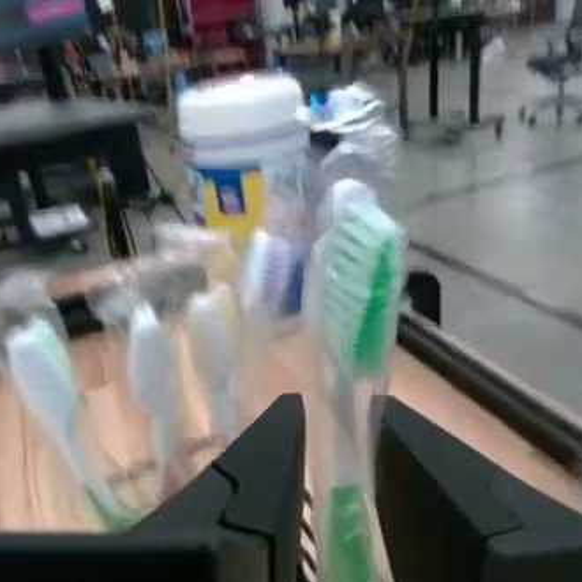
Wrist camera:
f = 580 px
| the toothbrush seen at <41, 371> horizontal side vs hand | Left. |
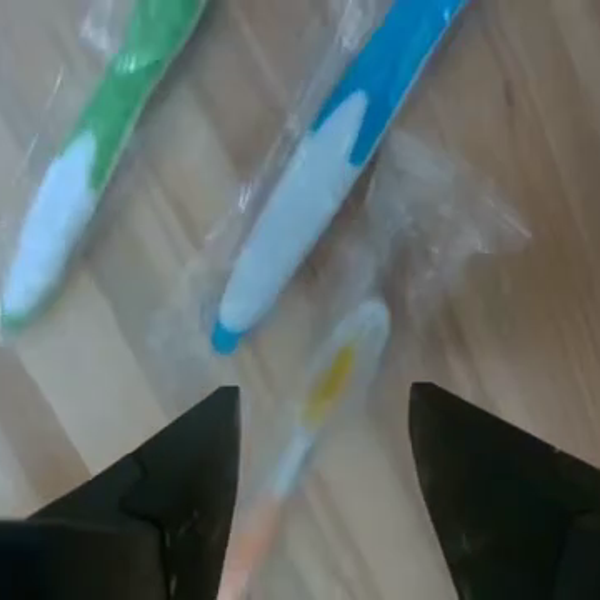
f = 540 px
| the toothbrush seen at <54, 249> horizontal side vs hand | Left. |
